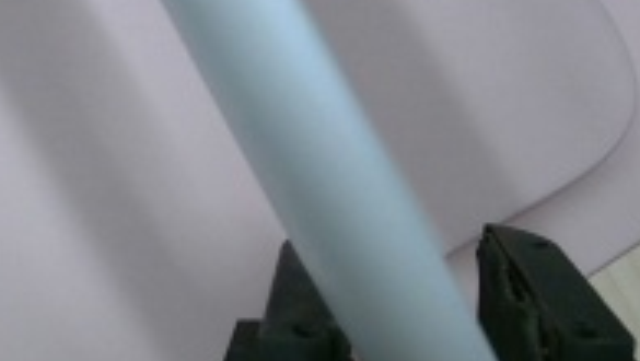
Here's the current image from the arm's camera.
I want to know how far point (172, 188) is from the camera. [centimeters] 13.4cm
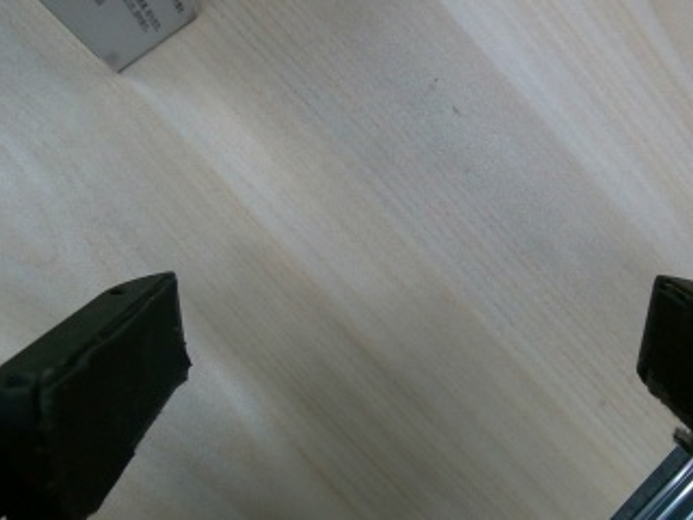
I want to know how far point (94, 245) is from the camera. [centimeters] 13.0cm
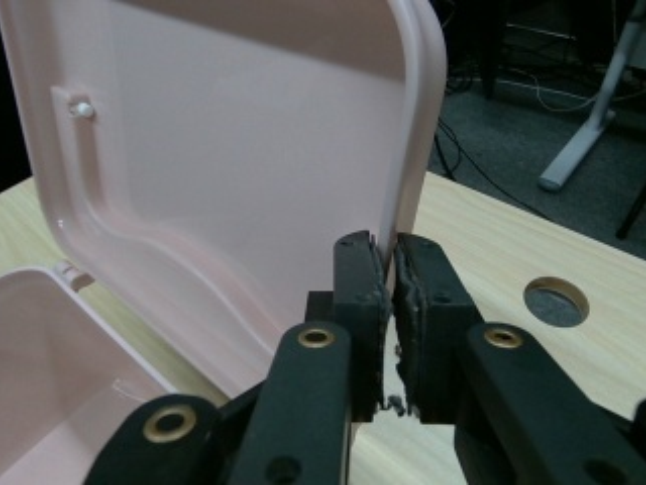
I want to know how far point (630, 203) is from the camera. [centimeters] 124.7cm
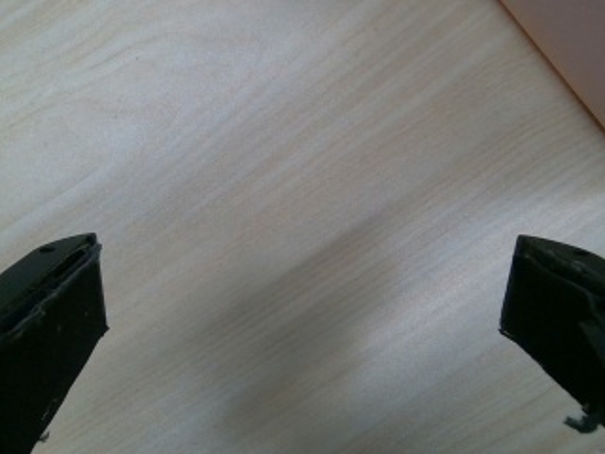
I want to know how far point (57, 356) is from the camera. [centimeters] 7.0cm
